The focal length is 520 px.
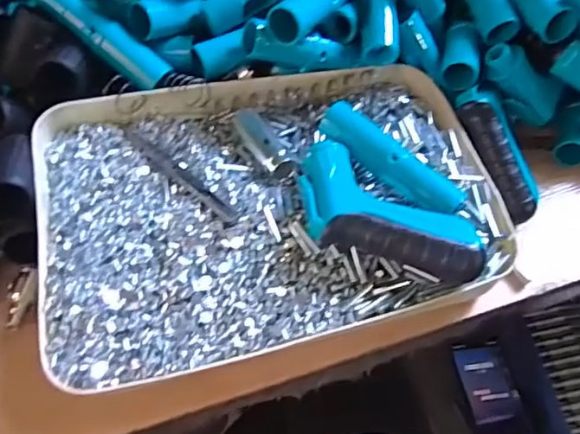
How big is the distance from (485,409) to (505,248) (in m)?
0.369

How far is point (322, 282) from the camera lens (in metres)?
0.353

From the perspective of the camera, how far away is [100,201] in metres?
0.379

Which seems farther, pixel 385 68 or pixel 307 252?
pixel 385 68

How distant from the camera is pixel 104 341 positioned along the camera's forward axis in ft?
1.058

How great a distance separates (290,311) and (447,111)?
0.740 feet

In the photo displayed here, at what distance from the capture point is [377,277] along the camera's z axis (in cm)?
35.8

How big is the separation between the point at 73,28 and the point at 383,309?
0.317m

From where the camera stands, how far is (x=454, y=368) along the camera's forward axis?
690 mm

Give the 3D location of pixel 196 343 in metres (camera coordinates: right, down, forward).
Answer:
(-0.058, 0.079, 0.327)

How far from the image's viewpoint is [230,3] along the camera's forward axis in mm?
427

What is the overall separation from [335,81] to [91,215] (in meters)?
0.231

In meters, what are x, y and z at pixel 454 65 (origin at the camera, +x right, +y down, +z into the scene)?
(0.137, -0.127, 0.439)

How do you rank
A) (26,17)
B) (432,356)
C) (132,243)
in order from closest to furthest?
(132,243), (26,17), (432,356)

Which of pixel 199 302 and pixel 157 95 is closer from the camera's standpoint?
pixel 199 302

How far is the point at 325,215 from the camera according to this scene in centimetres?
33.6

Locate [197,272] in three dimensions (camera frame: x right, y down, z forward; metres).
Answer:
(-0.061, 0.037, 0.348)

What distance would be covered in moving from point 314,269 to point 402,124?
0.519 ft

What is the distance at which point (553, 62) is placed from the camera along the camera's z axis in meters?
0.431

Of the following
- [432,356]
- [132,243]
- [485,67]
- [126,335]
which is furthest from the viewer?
[432,356]

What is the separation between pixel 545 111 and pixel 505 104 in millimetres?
40

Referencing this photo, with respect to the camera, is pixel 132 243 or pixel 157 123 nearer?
pixel 132 243

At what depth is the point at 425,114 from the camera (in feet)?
1.485
